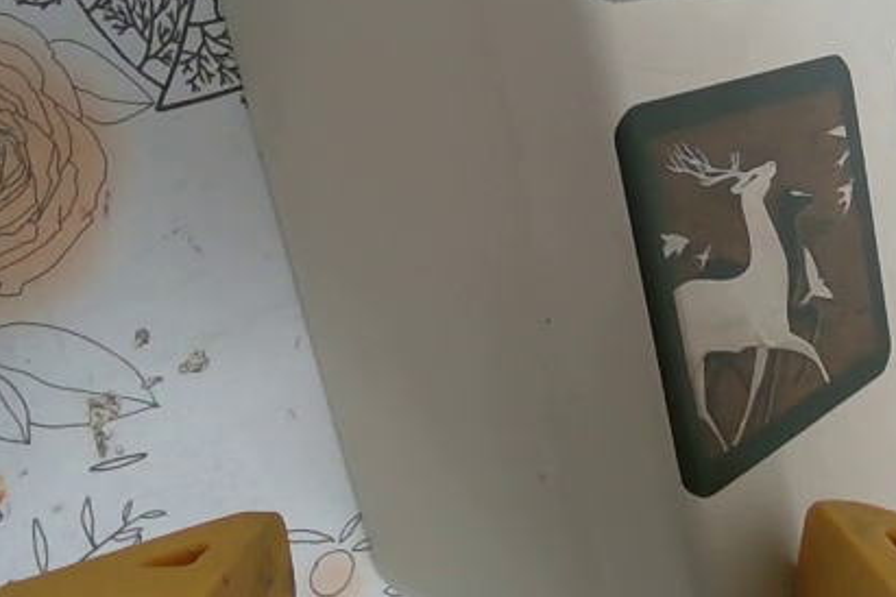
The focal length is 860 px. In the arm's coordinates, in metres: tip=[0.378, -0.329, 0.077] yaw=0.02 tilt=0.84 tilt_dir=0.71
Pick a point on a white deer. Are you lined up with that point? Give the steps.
White deer: at (733, 317)
Going straight down, the gripper lands at: (288, 457)
Error right in the picture ≈ 0.011 m
Error up in the picture ≈ 0.026 m
Picture right, in the arm's axes = (cos(yaw), sin(yaw)) = (cos(0.02), sin(0.02)) = (1.000, 0.020)
Picture up, in the arm's axes = (-sin(yaw), cos(yaw)) = (-0.020, 1.000)
Move = error right × picture right + error up × picture up = 0.011 × (1.000, 0.020) + 0.026 × (-0.020, 1.000) = (0.010, 0.026) m
Goal = tip + move = (0.378, -0.329) + (0.010, 0.026) = (0.388, -0.303) m
Distance to move = √(0.010² + 0.026²) = 0.028 m
Lined up (within 0.02 m)? 0.028 ≥ 0.02, so no
